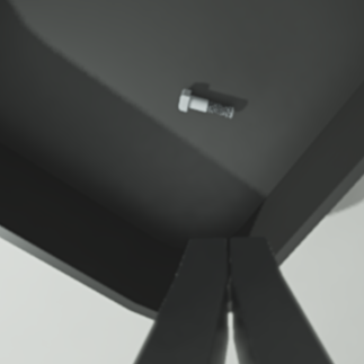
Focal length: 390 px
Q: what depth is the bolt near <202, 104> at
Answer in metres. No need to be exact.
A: Approx. 0.20 metres
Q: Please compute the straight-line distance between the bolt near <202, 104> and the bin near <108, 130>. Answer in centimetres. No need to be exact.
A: Approx. 5 centimetres
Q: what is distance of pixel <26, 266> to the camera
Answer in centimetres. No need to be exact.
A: Approx. 25 centimetres
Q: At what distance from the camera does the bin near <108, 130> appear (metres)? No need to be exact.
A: Approx. 0.21 metres
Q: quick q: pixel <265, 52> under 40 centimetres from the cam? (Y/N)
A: Y
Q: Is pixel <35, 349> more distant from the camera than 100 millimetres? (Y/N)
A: Y
